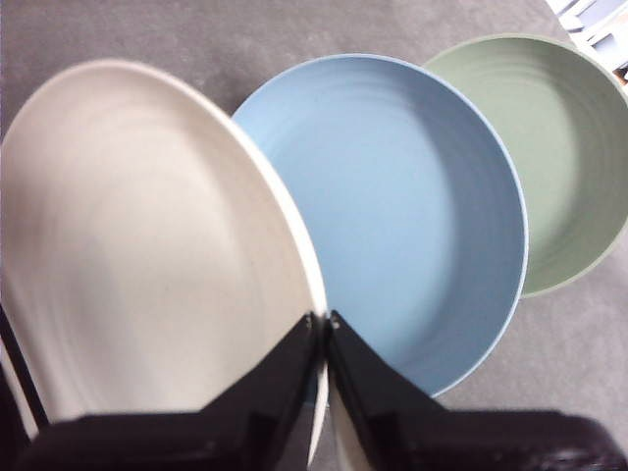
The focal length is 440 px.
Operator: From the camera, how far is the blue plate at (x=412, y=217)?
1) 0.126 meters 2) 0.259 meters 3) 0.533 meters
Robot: 2)
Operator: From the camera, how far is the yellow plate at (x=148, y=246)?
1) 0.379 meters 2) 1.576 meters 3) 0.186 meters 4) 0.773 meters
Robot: 3)
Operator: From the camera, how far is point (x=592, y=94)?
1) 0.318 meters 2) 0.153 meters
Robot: 1)
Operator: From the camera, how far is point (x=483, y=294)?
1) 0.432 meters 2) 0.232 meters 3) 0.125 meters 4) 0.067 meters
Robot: 2)
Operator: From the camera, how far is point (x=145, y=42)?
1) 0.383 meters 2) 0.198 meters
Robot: 1)
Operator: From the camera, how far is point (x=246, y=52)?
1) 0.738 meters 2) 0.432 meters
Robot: 2)
